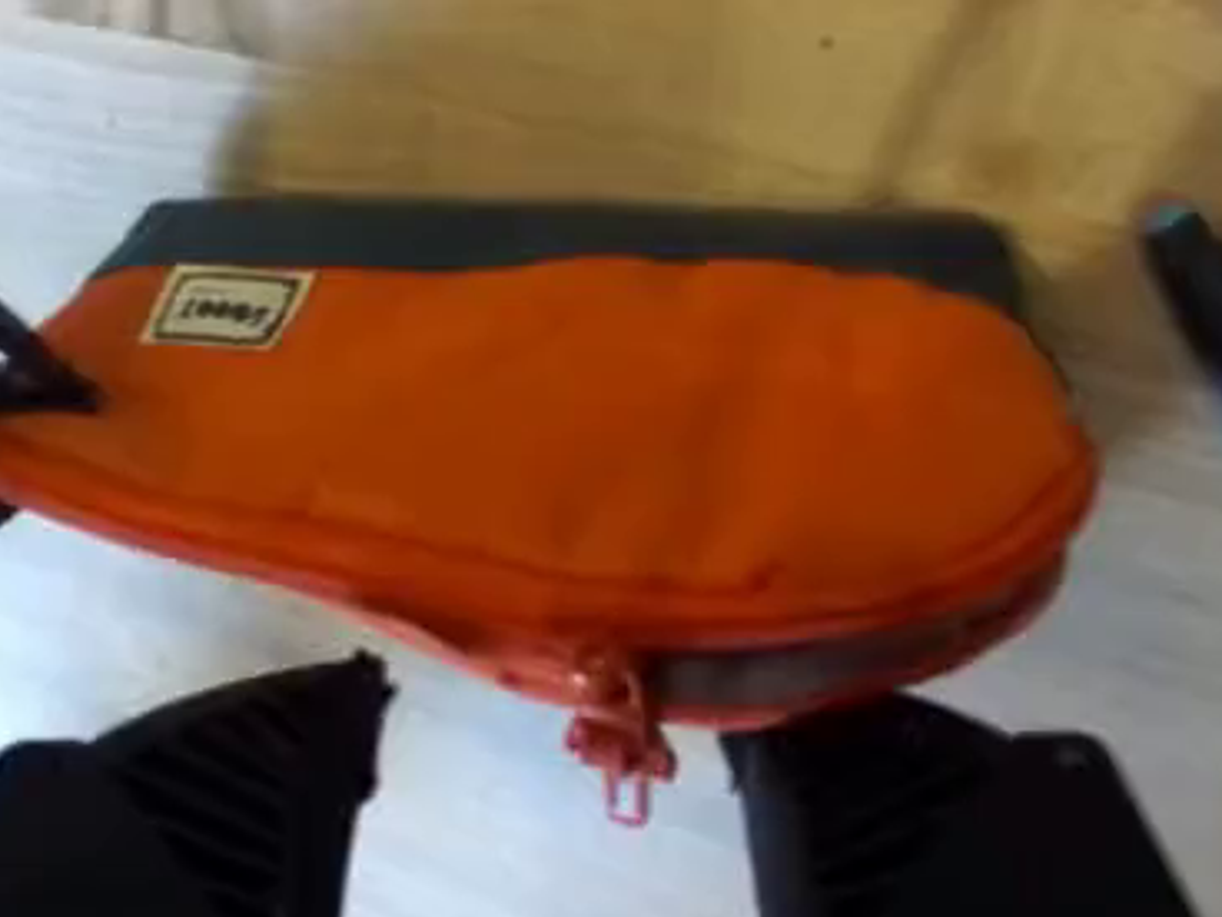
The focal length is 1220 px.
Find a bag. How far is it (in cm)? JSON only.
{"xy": [665, 450], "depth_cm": 19.0}
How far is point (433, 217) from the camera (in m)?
0.263
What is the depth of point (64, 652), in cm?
39.2
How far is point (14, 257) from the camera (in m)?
0.343
